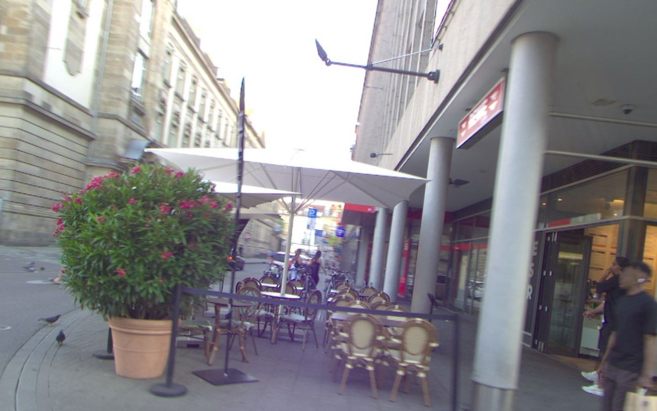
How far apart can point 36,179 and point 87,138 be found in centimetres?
525

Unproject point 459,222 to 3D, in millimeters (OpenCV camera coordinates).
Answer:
(5122, 684, 19856)

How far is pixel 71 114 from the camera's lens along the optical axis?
87.8 ft

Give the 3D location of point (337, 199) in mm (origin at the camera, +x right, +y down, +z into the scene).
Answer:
(186, -93, 10722)

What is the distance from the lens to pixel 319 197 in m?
10.7

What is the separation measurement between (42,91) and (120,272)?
23799mm

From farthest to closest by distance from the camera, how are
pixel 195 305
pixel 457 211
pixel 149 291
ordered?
1. pixel 457 211
2. pixel 195 305
3. pixel 149 291

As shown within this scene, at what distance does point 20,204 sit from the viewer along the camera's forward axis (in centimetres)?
2271

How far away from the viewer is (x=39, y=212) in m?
24.0

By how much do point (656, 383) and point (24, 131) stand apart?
2559 centimetres

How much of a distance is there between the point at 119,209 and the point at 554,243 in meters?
9.54

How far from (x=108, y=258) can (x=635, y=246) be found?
7911mm

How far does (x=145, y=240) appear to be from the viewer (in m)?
4.54

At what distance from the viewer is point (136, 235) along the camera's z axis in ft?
15.5

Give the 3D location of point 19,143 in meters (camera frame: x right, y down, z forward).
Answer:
(-14.21, -2.73, 22.36)

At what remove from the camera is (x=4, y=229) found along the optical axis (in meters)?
21.6

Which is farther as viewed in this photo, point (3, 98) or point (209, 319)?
point (3, 98)

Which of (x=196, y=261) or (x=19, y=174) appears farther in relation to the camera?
(x=19, y=174)

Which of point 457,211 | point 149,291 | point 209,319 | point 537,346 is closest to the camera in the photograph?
point 149,291

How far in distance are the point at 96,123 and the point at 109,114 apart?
915mm

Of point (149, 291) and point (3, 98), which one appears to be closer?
point (149, 291)

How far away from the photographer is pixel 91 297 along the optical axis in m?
4.58

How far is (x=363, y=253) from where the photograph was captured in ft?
96.0
